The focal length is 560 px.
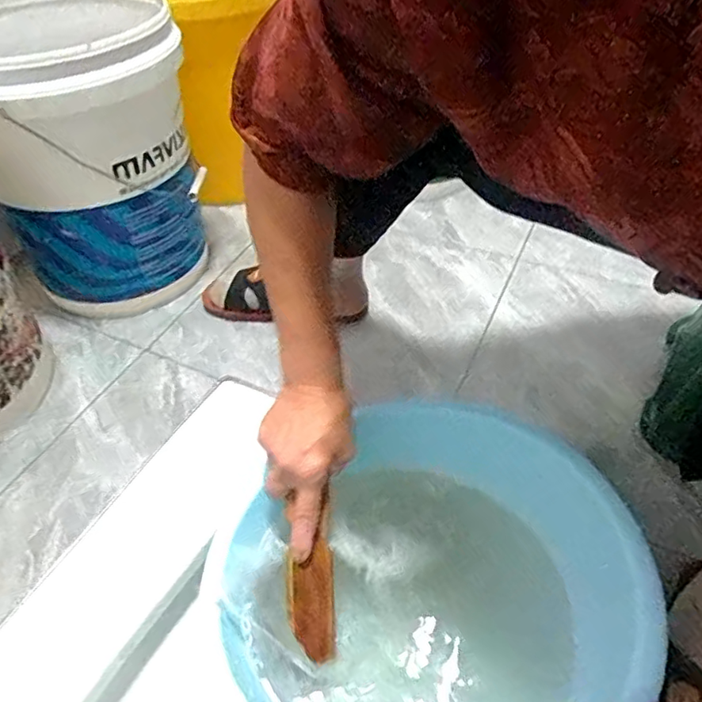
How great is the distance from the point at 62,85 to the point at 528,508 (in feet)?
1.977

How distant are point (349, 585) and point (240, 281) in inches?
17.76

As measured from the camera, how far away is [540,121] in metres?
0.264

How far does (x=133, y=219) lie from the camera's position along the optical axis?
0.694 m

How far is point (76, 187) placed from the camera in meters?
0.624

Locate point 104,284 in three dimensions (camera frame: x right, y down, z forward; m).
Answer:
(-0.332, -0.089, 0.733)

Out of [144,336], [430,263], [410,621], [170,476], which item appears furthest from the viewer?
[430,263]

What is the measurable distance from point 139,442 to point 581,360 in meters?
0.555

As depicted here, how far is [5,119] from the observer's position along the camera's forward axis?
1.782ft

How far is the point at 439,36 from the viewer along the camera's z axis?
24.3 centimetres

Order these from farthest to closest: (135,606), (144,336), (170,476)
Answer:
1. (144,336)
2. (170,476)
3. (135,606)

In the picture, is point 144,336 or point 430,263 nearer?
point 144,336

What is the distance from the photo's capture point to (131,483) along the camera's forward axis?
59.8cm

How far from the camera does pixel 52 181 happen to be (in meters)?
0.604

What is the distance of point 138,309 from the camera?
2.570ft

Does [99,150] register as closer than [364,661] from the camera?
No

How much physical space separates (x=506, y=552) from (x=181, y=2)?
73.4 cm

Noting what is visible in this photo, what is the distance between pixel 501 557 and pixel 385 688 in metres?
0.145

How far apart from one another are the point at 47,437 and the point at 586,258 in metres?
0.797

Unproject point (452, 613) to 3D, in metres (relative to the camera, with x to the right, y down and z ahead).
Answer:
(0.083, 0.219, 0.465)

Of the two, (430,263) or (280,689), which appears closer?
(280,689)

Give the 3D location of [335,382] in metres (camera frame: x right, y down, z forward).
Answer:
(-0.014, 0.027, 0.463)

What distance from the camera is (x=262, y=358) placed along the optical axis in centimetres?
73.4
